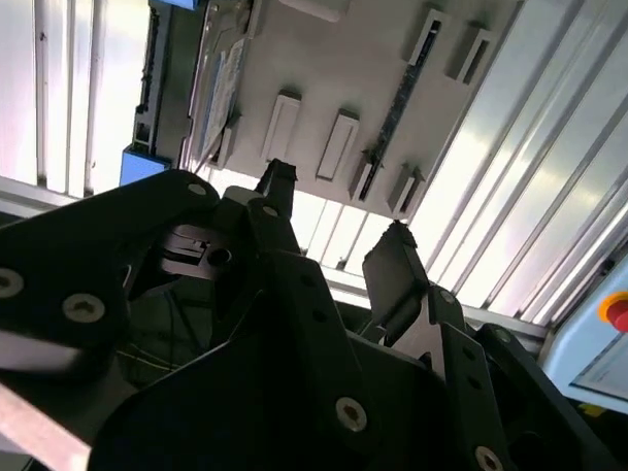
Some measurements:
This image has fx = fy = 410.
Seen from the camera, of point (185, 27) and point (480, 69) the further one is point (480, 69).
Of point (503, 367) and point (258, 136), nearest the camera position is point (503, 367).
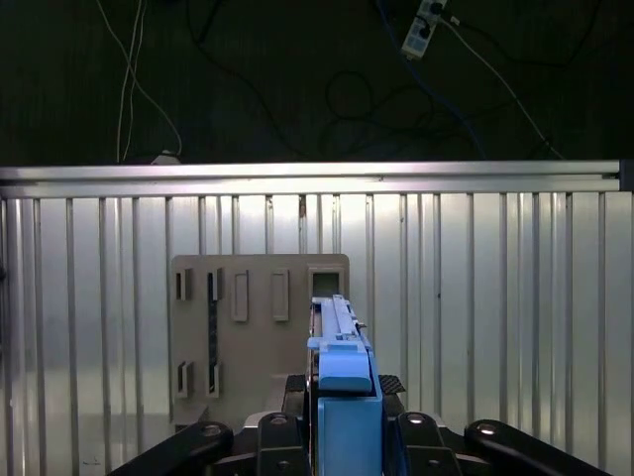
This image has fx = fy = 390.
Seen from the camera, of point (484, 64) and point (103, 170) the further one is point (484, 64).
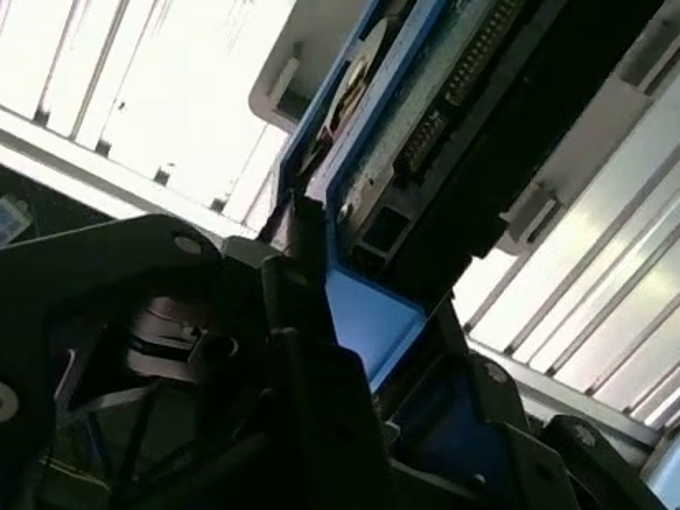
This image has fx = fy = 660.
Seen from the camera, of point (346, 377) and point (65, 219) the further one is point (65, 219).
